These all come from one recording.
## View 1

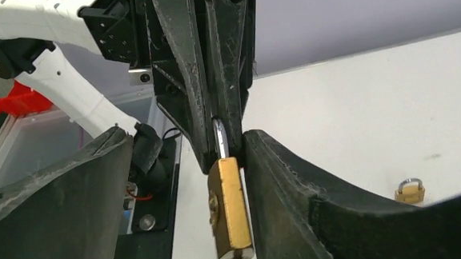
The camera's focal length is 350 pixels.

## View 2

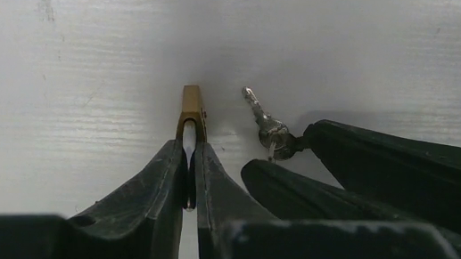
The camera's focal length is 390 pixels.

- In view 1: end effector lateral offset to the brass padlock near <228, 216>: Right by 1.5 cm.
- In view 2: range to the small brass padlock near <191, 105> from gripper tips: 1.8 cm.
